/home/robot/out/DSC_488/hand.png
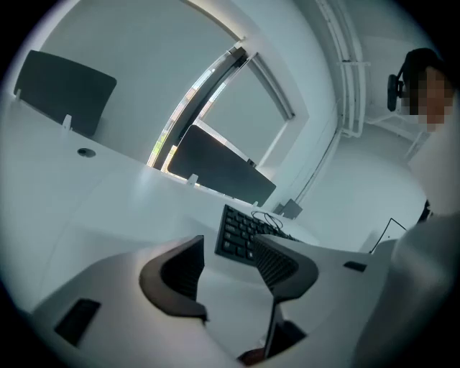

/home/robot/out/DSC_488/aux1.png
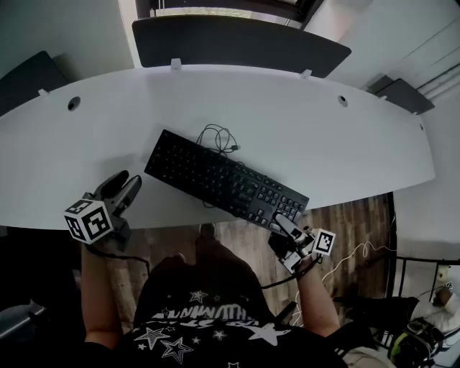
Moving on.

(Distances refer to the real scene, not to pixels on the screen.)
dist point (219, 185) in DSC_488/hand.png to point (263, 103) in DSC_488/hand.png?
approximately 76.1 cm
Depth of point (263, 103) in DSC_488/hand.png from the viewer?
approximately 74.8 cm
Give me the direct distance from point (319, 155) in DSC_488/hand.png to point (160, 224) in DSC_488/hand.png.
approximately 197.5 cm
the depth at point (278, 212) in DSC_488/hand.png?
approximately 121.8 cm
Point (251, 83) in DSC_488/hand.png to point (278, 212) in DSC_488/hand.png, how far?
approximately 131.1 cm
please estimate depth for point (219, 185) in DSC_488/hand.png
approximately 59.9 cm
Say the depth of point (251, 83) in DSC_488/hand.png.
approximately 62.3 cm
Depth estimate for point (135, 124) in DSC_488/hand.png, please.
approximately 40.7 cm
